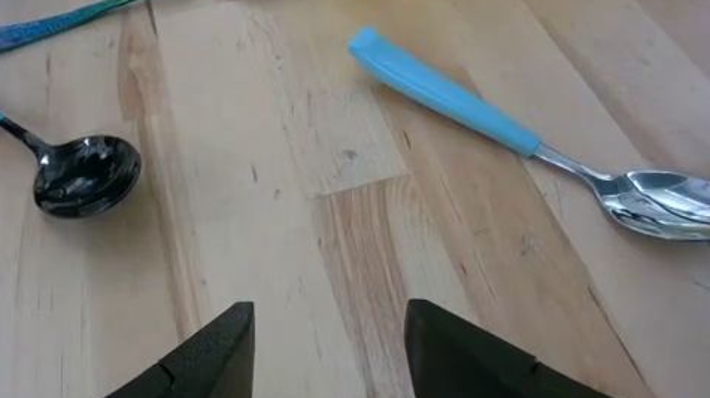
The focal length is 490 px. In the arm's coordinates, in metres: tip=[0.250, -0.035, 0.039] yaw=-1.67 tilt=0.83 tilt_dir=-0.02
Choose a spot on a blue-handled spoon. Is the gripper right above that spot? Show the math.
Blue-handled spoon: pixel (90, 169)
Where the gripper would land: (334, 372)
Gap right in the image ≈ -0.090 m
Gap up in the image ≈ 0.074 m
Image right, in the arm's axes = (cos(yaw), sin(yaw)) = (cos(-1.67), sin(-1.67)) = (-0.099, -0.995)
Image up, in the arm's axes = (-sin(yaw), cos(yaw)) = (0.995, -0.099)
Move = gap right * image right + gap up * image up = -0.090 * (-0.099, -0.995) + 0.074 * (0.995, -0.099) = (0.083, 0.082) m
Goal = tip + move = (0.250, -0.035) + (0.083, 0.082) = (0.333, 0.047) m
Length of the move = sqrt(0.083^2 + 0.082^2) = 0.117 m
Lined up (within 0.02 m)? 0.117 >= 0.02, so no
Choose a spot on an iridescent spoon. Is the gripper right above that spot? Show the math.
Iridescent spoon: pixel (9, 35)
Where the gripper would land: (334, 372)
Gap right in the image ≈ -0.158 m
Gap up in the image ≈ 0.172 m
Image right, in the arm's axes = (cos(yaw), sin(yaw)) = (cos(-1.67), sin(-1.67)) = (-0.099, -0.995)
Image up, in the arm's axes = (-sin(yaw), cos(yaw)) = (0.995, -0.099)
Move = gap right * image right + gap up * image up = -0.158 * (-0.099, -0.995) + 0.172 * (0.995, -0.099) = (0.187, 0.140) m
Goal = tip + move = (0.250, -0.035) + (0.187, 0.140) = (0.437, 0.105) m
Length of the move = sqrt(0.187^2 + 0.140^2) = 0.234 m
Lined up (within 0.02 m)? 0.234 >= 0.02, so no
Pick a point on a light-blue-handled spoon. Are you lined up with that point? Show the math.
Light-blue-handled spoon: pixel (668, 206)
Where the gripper would land: (334, 372)
Gap right in the image ≈ 0.115 m
Gap up in the image ≈ 0.049 m
Image right, in the arm's axes = (cos(yaw), sin(yaw)) = (cos(-1.67), sin(-1.67)) = (-0.099, -0.995)
Image up, in the arm's axes = (-sin(yaw), cos(yaw)) = (0.995, -0.099)
Move = gap right * image right + gap up * image up = 0.115 * (-0.099, -0.995) + 0.049 * (0.995, -0.099) = (0.037, -0.119) m
Goal = tip + move = (0.250, -0.035) + (0.037, -0.119) = (0.287, -0.154) m
Length of the move = sqrt(0.037^2 + (-0.119)^2) = 0.125 m
Lined up (within 0.02 m)? 0.125 >= 0.02, so no
